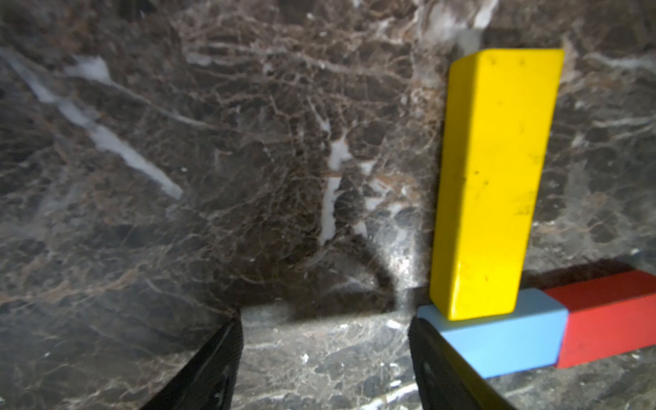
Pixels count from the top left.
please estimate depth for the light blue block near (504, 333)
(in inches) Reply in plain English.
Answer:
The light blue block near (504, 333) appears at a camera distance of 3.7 in.
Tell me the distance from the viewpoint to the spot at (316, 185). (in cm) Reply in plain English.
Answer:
The camera sees the spot at (316, 185) at a depth of 8.4 cm.
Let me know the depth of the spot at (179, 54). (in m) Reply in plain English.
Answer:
The camera is separated from the spot at (179, 54) by 0.069 m.
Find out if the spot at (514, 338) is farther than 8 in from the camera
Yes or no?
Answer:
no
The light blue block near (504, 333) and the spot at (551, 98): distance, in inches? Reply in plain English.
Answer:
The segment joining the light blue block near (504, 333) and the spot at (551, 98) has a length of 3.3 in.
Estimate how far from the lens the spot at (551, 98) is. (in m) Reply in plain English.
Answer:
Measured from the camera, the spot at (551, 98) is 0.072 m away.
